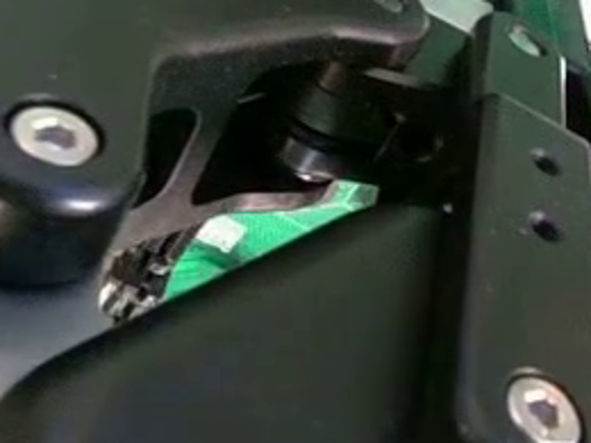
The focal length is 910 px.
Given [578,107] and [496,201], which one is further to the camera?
[578,107]

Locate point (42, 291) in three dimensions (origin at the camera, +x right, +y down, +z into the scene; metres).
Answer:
(-0.021, 0.006, 0.081)

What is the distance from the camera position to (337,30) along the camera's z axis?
4.36 inches

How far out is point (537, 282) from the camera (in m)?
0.080

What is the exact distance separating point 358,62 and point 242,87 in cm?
1.7

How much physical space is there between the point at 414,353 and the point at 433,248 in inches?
0.60

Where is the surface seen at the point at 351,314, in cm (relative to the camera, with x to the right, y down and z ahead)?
(0.5, 0.8, 7.9)

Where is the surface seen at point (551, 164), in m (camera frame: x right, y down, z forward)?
(0.029, -0.006, 0.099)

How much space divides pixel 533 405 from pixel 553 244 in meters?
0.023

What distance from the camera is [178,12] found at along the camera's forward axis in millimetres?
99

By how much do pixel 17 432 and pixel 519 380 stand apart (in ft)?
0.118

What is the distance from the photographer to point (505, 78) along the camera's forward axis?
0.112 metres

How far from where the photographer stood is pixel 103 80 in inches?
3.40

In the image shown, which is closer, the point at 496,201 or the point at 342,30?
the point at 496,201

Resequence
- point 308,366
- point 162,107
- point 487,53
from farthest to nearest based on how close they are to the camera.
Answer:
point 487,53 > point 162,107 > point 308,366

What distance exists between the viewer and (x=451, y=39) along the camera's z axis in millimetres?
129

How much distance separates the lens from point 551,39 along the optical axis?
0.130m

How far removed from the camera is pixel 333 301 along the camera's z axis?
80 millimetres

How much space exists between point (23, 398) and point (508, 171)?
0.052 m

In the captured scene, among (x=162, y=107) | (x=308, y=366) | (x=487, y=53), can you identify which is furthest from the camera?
(x=487, y=53)

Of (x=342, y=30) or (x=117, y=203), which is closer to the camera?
(x=117, y=203)

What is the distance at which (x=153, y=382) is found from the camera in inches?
2.65
